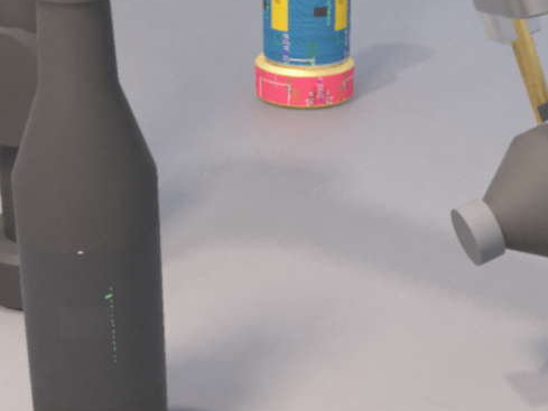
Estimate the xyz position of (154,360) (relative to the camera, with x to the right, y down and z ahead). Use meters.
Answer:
(-0.052, 0.068, 0.532)

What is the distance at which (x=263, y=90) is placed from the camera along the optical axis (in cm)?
102.0

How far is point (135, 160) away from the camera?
1.627ft

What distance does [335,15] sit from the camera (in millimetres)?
984

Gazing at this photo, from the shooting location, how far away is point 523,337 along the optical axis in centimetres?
65.7

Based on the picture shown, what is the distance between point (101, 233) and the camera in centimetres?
49.2

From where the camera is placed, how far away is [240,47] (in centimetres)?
118.5

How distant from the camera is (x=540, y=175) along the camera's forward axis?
0.548 m

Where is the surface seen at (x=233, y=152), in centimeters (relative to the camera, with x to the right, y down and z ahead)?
(-3.1, -4.0, 91.9)

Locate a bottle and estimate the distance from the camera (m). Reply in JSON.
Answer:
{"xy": [89, 237], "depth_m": 0.492}

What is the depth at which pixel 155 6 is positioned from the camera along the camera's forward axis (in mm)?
1335
